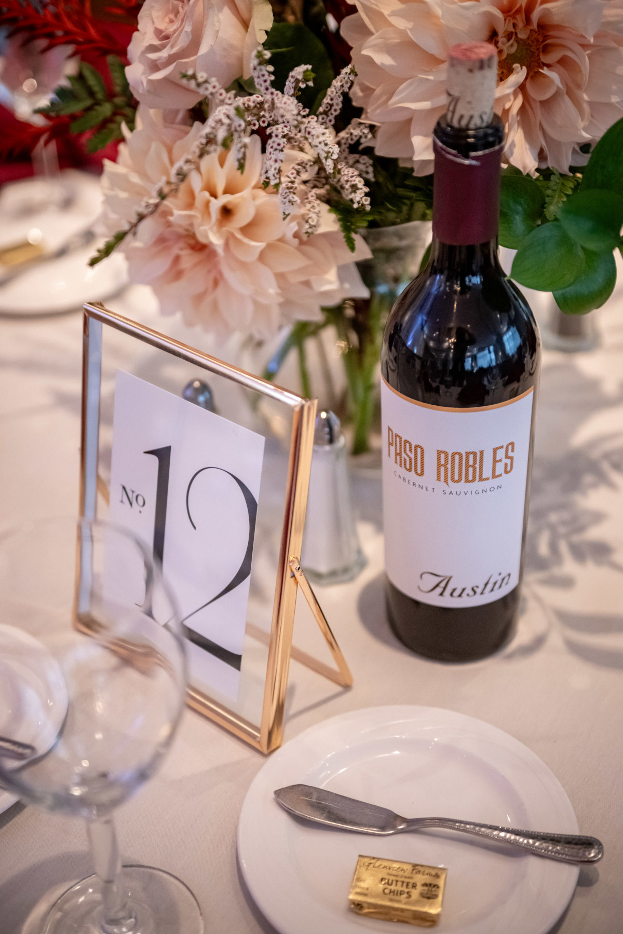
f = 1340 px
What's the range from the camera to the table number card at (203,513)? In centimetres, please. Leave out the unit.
64.7
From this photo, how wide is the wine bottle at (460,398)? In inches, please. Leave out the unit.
2.7
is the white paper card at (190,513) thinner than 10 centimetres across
Yes
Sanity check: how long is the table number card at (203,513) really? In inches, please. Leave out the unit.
9.3
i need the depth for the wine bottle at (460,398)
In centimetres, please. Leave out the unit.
61.3
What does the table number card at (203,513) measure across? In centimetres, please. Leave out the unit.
12.0
